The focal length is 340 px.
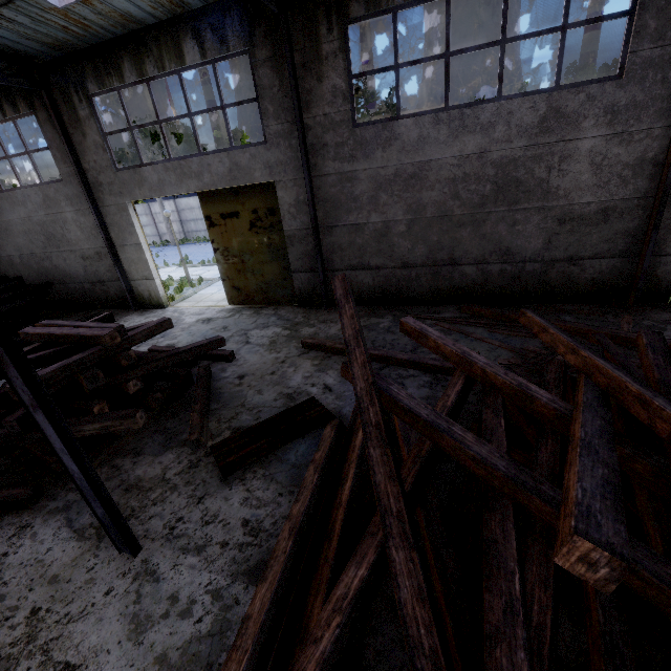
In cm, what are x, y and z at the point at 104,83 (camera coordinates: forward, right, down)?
(972, -670, -730)

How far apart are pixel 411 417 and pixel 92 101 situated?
13.1 metres

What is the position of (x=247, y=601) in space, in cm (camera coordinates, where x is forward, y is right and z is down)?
(347, -91, 275)

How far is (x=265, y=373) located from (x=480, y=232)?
6.48 m

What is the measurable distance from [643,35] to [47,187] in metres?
17.1

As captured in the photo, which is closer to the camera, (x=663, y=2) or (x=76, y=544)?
(x=76, y=544)

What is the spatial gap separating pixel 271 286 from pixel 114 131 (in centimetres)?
664

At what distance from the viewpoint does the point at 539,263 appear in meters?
8.59

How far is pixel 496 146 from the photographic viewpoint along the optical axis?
25.5ft

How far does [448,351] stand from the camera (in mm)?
5035

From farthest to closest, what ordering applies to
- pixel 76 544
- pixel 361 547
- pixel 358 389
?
pixel 76 544 > pixel 358 389 > pixel 361 547

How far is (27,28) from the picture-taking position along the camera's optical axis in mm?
8359

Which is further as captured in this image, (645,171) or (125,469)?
(645,171)

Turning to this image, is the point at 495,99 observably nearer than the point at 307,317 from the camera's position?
Yes

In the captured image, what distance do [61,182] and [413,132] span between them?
474 inches

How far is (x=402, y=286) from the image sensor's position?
9.90m

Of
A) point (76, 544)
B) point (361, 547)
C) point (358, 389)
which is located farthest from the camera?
point (76, 544)

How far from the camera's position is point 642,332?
4.69 meters

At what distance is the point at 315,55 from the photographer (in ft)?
26.1

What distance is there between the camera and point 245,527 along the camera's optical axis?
4223 millimetres

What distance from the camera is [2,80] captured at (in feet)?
30.1

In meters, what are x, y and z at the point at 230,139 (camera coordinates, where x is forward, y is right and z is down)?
(9.48, -2.98, -5.52)

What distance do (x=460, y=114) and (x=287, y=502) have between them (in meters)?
8.70
